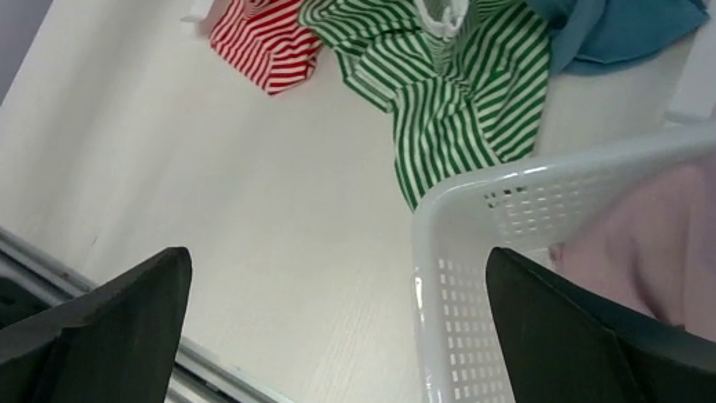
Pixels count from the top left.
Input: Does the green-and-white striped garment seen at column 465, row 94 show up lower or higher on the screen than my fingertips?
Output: Higher
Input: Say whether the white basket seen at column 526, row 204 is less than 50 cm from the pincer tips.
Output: Yes
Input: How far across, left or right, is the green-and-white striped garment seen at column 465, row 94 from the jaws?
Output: Right: 10.8 cm
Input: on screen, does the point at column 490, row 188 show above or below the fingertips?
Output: Above
